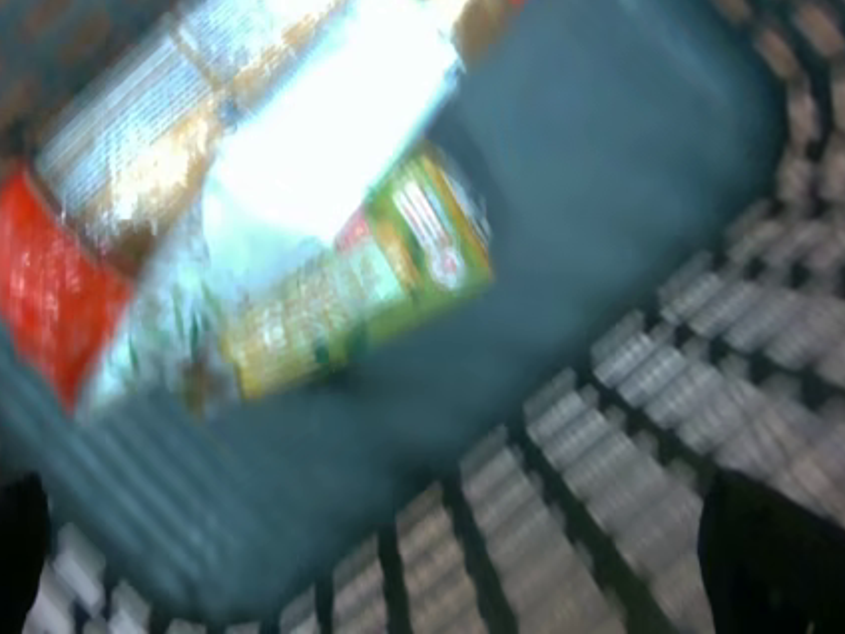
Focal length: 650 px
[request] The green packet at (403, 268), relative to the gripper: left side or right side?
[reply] Right, judging by the image.
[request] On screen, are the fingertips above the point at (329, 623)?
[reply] Yes.
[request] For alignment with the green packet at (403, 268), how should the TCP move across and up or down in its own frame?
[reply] Shift 1.6 cm to the right and 3.6 cm down.
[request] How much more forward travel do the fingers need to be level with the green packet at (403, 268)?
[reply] Estimated 15.8 cm.
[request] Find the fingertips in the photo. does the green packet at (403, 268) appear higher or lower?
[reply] The green packet at (403, 268) is higher in the photo.
